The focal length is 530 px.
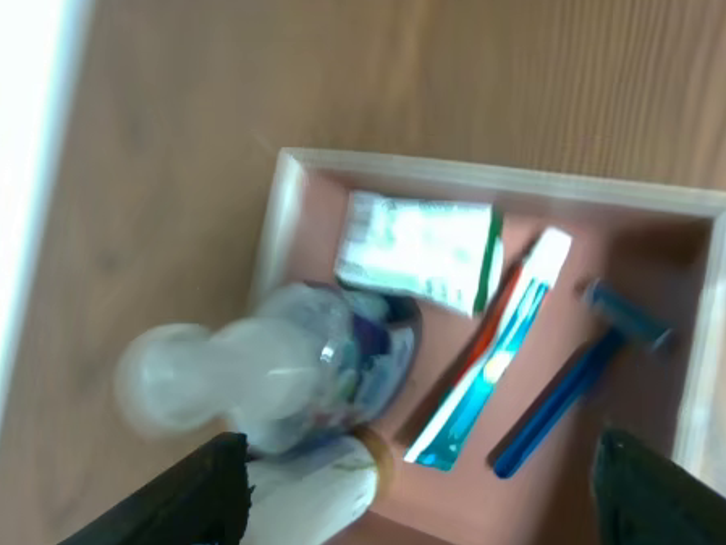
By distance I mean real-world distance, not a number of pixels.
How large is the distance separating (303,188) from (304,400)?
0.346ft

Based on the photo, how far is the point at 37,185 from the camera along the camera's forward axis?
0.483m

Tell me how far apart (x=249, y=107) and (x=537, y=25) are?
0.213 m

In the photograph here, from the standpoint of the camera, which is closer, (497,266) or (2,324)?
(497,266)

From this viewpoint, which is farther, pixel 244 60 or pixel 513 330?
pixel 244 60

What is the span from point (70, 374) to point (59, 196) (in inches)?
6.26

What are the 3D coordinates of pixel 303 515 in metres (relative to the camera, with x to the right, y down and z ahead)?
(-0.025, 0.104, 0.228)

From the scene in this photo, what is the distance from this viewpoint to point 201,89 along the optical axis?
426 millimetres

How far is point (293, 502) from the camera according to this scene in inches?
8.88

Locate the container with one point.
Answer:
(717, 329)

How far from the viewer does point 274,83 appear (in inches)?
15.49

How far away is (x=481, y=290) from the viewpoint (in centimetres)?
27.6

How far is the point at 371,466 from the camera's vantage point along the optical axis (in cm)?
28.5

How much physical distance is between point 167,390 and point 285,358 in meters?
0.047

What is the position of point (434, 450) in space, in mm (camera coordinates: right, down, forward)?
(40, 100, 292)

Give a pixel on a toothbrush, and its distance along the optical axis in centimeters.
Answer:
[490,372], 28.2 centimeters

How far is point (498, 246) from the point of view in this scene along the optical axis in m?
0.286

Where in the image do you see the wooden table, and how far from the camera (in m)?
(537,60), 0.303 m

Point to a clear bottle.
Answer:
(299, 376)

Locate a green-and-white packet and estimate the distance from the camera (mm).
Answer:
(419,249), 290 mm

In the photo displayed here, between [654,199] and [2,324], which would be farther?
[2,324]

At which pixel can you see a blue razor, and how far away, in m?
(576, 390), 0.269 m

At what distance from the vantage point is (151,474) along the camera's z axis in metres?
0.079
